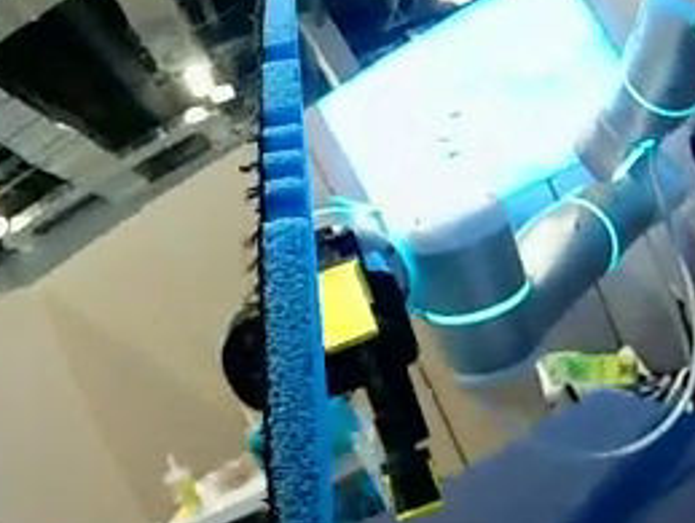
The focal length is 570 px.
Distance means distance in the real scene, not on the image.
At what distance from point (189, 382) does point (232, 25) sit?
4.449 m

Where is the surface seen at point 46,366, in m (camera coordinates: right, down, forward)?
(-1.458, 0.465, 2.449)

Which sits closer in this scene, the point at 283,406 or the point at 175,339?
the point at 283,406

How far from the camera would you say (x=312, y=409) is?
0.233ft

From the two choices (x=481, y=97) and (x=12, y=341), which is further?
(x=12, y=341)

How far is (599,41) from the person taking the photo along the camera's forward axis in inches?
65.11

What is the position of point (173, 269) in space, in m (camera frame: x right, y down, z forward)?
(-0.776, 0.023, 2.462)

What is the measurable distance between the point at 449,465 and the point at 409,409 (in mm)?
2156

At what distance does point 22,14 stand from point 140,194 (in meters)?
3.307

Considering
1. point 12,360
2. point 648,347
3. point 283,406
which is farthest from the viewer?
point 12,360

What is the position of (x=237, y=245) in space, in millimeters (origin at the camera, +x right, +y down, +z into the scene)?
(-472, -75, 2425)

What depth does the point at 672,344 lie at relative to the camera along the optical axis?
195.2 cm

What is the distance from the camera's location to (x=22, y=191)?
6.193 metres

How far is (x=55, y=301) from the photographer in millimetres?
2544

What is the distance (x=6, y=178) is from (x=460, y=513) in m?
6.636

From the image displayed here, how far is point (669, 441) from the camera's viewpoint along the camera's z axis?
0.680 m

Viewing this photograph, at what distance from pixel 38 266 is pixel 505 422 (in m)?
6.559

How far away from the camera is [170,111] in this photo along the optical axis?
635.6 cm

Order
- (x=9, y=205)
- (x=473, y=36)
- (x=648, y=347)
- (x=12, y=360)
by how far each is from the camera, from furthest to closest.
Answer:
(x=9, y=205), (x=12, y=360), (x=648, y=347), (x=473, y=36)

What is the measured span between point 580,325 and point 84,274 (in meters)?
2.240

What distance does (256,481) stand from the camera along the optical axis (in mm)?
1743

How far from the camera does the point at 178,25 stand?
5072 millimetres
